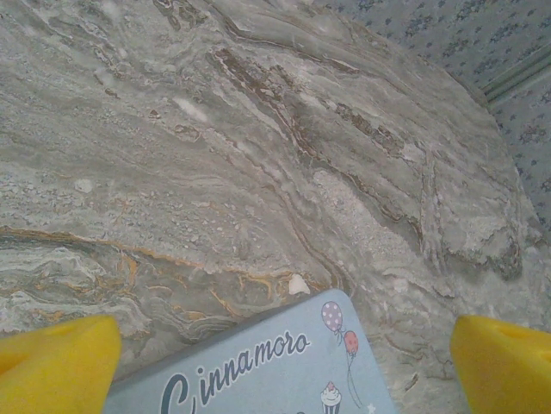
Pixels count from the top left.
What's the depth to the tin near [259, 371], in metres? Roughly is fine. 0.16 metres
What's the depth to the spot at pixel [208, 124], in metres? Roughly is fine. 0.30 metres
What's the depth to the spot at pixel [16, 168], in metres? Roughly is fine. 0.21 metres
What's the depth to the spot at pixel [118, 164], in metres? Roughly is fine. 0.24 metres
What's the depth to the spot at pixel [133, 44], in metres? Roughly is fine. 0.28 metres
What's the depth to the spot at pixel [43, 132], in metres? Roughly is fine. 0.22 metres
